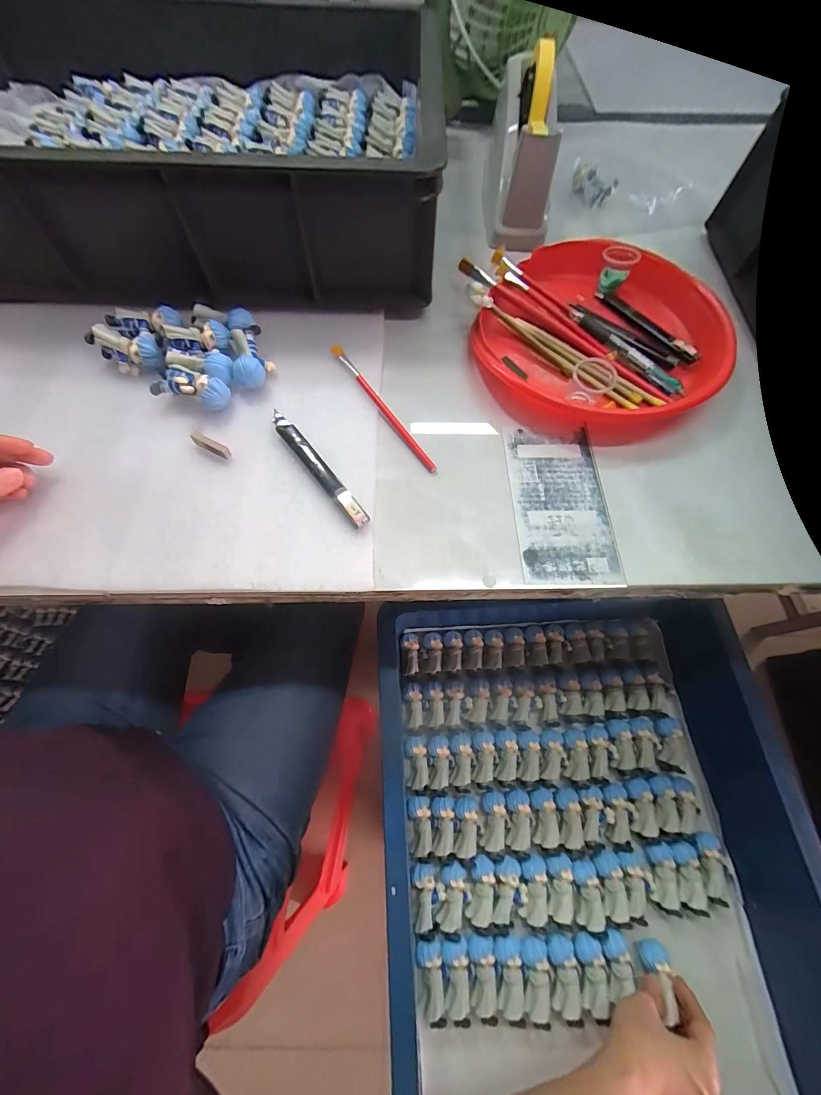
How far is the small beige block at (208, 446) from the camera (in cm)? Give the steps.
Edge pixels: (190, 435), (232, 456)
Physical span across the view ≈ 4.0 cm
Span in pixels = √((232 − 190)² + (456 − 435)²) = 47 px
Focal length ≈ 370 px
Depth = focal length × physical span / span in pixels = 370 × 4.0 / 47 = 31.5 cm
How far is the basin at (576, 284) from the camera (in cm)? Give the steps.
Edge pixels: (468, 341), (737, 341)
Physical span across the view ≈ 27.2 cm
Span in pixels = 737 − 468 = 269 px
Depth = focal length × physical span / span in pixels = 370 × 27.2 / 269 = 37.4 cm
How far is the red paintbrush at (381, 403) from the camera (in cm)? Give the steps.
Edge pixels: (332, 346), (435, 474)
Physical span across the view ≈ 15.3 cm
Span in pixels = √((435 − 332)² + (474 − 346)²) = 164 px
Depth = focal length × physical span / span in pixels = 370 × 15.3 / 164 = 34.5 cm
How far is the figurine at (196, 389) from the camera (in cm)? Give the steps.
Edge pixels: (154, 382), (229, 405)
Physical span across the view ≈ 7.0 cm
Span in pixels = √((229 − 154)² + (405 − 382)²) = 78 px
Depth = focal length × physical span / span in pixels = 370 × 7.0 / 78 = 33.2 cm
